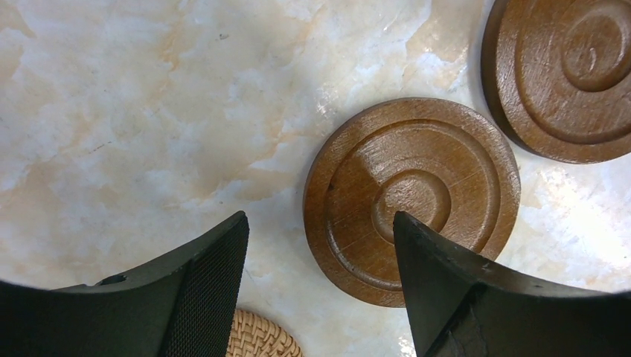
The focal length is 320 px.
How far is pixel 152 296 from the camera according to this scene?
63mm

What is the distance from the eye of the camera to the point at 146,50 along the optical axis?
137 mm

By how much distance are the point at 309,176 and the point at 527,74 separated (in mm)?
111

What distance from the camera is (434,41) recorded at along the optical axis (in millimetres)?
147

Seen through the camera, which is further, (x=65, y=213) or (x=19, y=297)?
(x=65, y=213)

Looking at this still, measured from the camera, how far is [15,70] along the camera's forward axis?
0.135m

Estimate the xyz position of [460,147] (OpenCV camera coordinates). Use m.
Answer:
(0.067, -0.015, 0.153)

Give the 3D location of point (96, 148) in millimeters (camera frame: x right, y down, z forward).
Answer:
(-103, -14, 146)

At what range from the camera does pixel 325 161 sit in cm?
15.0

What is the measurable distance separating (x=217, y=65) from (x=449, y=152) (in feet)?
0.374

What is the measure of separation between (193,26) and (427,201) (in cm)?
13.4

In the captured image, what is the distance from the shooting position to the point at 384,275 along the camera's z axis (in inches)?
6.57

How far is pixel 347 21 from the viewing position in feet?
0.465

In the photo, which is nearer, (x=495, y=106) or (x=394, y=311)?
(x=495, y=106)

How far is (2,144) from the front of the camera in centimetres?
14.2

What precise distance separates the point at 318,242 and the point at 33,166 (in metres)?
0.136

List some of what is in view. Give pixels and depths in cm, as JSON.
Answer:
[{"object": "ringed brown coaster", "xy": [412, 200], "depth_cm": 16.0}]

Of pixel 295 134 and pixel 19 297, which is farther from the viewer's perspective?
pixel 295 134
